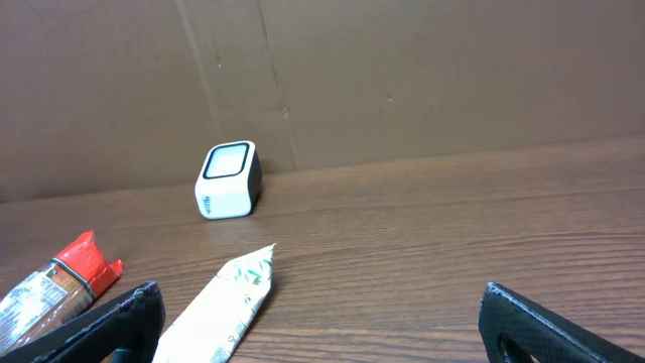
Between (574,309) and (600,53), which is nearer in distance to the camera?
(574,309)

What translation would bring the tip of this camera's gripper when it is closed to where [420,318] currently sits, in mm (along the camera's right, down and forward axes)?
(92, 91, 202)

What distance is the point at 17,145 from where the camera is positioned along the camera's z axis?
2.435ft

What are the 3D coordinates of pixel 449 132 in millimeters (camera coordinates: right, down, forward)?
(231, -84, 578)

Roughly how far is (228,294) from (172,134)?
0.46 meters

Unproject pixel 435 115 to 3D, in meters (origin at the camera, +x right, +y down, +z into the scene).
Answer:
(0.202, -0.113, 0.568)

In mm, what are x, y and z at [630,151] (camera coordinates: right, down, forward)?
(465, -43, 485)

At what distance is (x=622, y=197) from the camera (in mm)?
395

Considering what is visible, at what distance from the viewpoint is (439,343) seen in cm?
27.1

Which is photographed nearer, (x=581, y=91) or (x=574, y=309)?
(x=574, y=309)

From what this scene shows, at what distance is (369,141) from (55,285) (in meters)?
0.50

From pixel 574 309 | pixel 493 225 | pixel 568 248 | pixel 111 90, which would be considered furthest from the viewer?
pixel 111 90

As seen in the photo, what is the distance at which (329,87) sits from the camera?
0.58 m

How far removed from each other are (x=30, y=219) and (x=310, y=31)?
2.292 ft

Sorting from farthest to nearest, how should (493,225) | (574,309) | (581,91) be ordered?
1. (581,91)
2. (493,225)
3. (574,309)

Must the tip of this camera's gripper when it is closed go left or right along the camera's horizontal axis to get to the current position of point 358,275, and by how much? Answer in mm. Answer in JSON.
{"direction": "right", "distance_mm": 43}

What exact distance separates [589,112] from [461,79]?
213mm

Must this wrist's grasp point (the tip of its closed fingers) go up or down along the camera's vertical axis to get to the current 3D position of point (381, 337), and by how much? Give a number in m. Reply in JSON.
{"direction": "down", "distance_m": 0.104}

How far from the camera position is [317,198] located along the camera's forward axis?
0.54 m

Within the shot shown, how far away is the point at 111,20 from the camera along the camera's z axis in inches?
22.97

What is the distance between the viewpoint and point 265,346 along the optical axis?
0.30 meters

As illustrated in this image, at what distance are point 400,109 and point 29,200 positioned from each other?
0.90 metres

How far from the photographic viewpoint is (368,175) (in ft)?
1.89

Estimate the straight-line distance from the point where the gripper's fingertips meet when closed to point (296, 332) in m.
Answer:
0.24

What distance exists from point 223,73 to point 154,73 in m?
0.14

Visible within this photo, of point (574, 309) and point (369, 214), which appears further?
point (369, 214)

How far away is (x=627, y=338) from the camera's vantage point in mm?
247
